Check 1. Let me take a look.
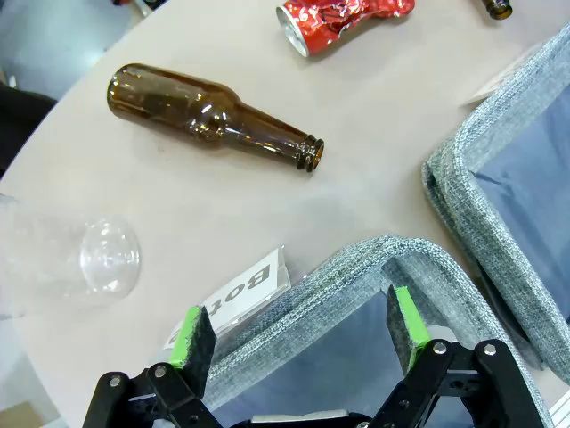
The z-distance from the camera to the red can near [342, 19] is 225 mm.
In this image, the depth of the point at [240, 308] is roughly 191 mm.
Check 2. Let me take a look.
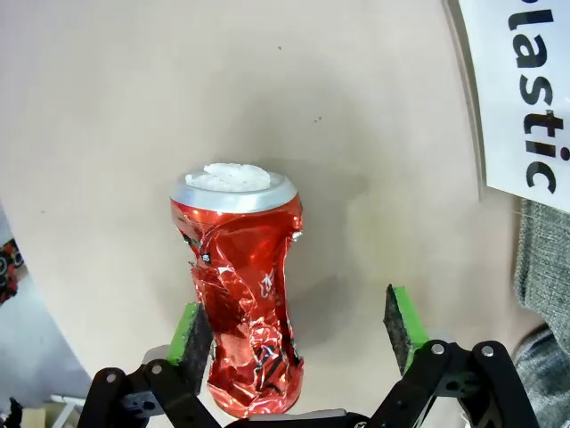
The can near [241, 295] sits 125 mm from the camera.
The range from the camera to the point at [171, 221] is 166 mm.
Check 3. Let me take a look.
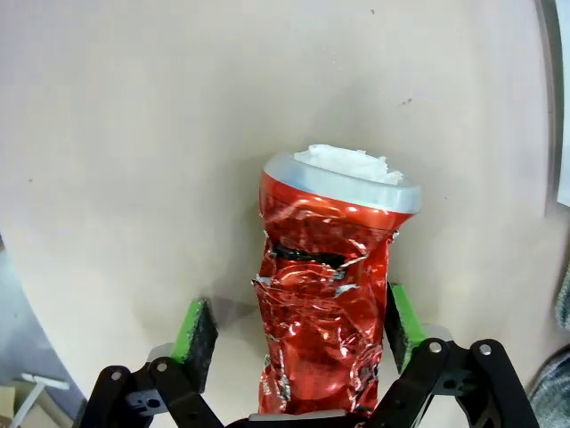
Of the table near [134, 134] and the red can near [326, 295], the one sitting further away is the table.
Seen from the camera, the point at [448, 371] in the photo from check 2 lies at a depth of 87 mm.
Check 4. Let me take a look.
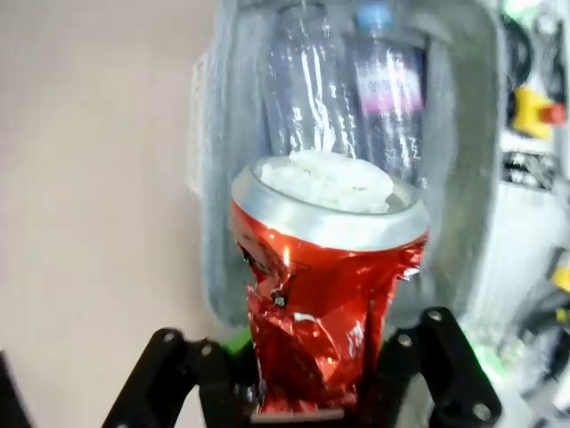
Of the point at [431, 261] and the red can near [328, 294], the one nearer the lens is the red can near [328, 294].
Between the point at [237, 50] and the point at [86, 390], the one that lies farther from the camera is the point at [86, 390].
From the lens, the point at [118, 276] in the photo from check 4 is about 306 mm away.
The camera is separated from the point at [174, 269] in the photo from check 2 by 176 mm.
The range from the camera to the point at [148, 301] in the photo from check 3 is 150 mm.
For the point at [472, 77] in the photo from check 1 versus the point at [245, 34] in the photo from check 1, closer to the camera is the point at [472, 77] in the photo from check 1.
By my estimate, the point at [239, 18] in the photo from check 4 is 257 mm from the camera.
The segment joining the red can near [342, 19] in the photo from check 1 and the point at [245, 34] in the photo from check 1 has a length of 103 mm.
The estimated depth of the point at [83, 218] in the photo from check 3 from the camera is 135 mm.
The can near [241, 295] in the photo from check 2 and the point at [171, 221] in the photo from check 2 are 67 mm apart.
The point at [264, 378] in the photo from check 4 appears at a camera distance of 103 mm.
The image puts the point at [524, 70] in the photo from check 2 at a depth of 94 mm.
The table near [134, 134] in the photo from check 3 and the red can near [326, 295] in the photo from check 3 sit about 99 mm from each other.
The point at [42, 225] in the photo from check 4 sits 284 mm from the camera.
